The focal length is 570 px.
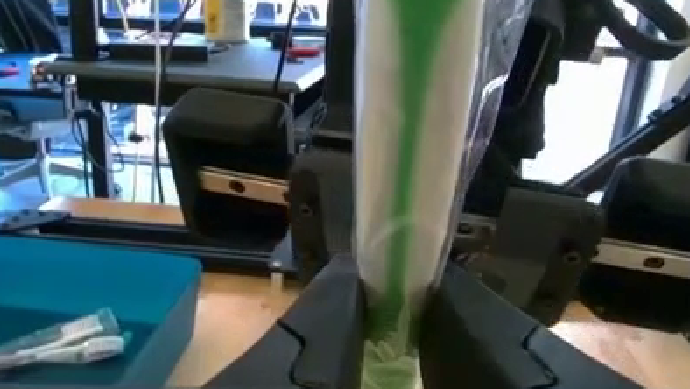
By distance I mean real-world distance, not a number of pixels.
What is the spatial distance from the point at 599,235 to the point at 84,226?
62.7cm

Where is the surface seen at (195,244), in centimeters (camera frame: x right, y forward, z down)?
(-17.4, 65.6, 5.8)

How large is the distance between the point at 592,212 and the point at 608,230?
28 millimetres

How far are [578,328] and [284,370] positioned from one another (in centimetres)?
55.7

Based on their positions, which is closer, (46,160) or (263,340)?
(263,340)

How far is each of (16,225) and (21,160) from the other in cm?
282.3

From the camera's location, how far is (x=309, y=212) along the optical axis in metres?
0.177

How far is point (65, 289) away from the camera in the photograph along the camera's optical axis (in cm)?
51.7

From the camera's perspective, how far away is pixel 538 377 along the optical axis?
6.3cm

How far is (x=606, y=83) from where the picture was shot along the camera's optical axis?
311.3 cm

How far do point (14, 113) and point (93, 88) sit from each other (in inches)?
80.17

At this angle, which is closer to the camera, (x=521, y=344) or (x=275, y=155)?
(x=521, y=344)

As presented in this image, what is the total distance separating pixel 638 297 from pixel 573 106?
3217mm

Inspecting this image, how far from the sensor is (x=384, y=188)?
3.37 inches

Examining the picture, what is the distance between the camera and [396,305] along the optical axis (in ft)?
0.307

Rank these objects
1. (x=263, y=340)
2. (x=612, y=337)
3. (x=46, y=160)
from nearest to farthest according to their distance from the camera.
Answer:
(x=263, y=340) → (x=612, y=337) → (x=46, y=160)

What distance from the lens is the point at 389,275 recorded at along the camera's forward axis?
9.1 centimetres

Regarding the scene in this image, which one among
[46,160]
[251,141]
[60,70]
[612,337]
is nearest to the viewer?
[251,141]

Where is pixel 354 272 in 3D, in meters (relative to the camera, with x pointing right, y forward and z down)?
(0.002, 0.095, 0.013)

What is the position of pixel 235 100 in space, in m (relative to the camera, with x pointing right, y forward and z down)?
(-0.038, 0.193, -0.032)

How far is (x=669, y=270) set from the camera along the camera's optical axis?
0.183m

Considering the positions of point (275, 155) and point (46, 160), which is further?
point (46, 160)

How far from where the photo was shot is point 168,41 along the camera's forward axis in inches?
39.82
